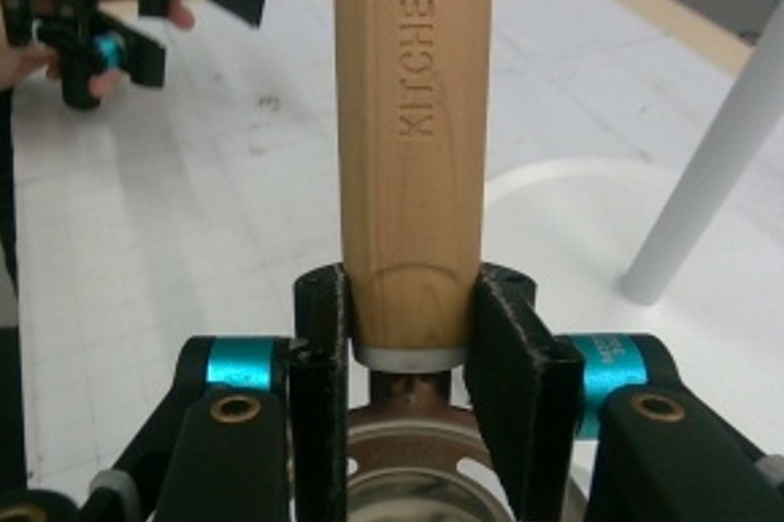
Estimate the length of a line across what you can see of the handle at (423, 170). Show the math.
True size ≈ 2.2 cm
Endpoints: (341, 170), (482, 170)
Apparent size = 482 − 341 = 141 px
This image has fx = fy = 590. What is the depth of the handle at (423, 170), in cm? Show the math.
Distance from the camera = focal length × true size / apparent size = 590 × 2.2 / 141 = 9.2 cm
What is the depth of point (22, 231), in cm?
33.4
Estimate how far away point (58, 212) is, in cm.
34.3
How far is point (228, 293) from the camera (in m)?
0.301
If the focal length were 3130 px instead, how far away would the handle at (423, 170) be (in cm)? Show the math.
Distance from the camera = focal length × true size / apparent size = 3130 × 2.2 / 141 = 48.8 cm
